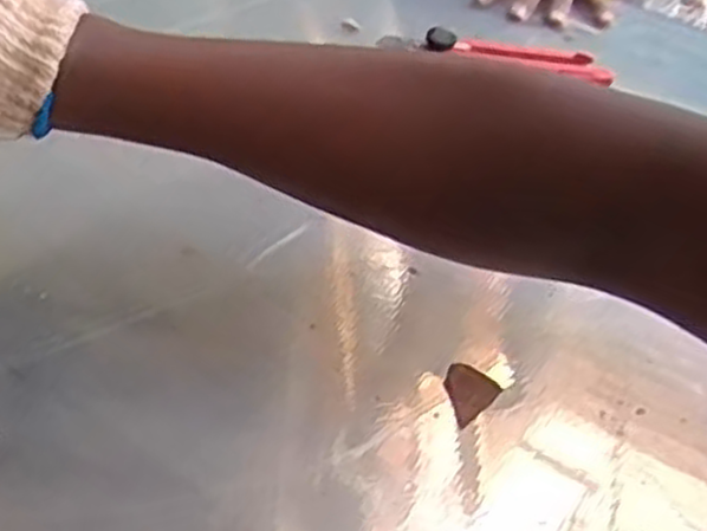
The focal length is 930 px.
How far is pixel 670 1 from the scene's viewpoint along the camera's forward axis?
271.1cm

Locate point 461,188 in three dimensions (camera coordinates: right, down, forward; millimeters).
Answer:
(45, -32, 393)

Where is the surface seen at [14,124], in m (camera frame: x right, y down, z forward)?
(-0.141, -0.059, 0.376)

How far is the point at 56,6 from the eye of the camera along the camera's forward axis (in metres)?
0.38

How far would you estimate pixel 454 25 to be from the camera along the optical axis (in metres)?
0.79

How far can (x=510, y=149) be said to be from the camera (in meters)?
0.38

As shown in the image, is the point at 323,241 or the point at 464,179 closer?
the point at 464,179

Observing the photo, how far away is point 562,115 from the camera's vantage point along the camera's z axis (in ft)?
1.22

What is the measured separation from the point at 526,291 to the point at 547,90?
0.11m

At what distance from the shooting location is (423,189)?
0.40 m

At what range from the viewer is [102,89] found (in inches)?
15.36

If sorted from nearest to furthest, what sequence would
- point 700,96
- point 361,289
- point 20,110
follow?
point 20,110 → point 361,289 → point 700,96

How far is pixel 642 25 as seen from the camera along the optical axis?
763mm

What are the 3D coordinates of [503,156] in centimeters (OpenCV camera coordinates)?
(6.0, -4.4, 38.1)

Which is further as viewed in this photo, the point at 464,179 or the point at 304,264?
the point at 304,264

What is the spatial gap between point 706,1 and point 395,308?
2.51 meters

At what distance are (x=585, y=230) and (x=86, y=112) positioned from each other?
215mm

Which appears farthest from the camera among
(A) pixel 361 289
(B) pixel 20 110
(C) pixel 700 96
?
(C) pixel 700 96

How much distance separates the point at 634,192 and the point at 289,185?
14.4 centimetres

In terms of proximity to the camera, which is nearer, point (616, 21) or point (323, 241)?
point (323, 241)

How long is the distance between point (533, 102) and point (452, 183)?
0.05 meters

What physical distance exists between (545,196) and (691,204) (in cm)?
5.4

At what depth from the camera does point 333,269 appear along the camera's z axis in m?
0.48
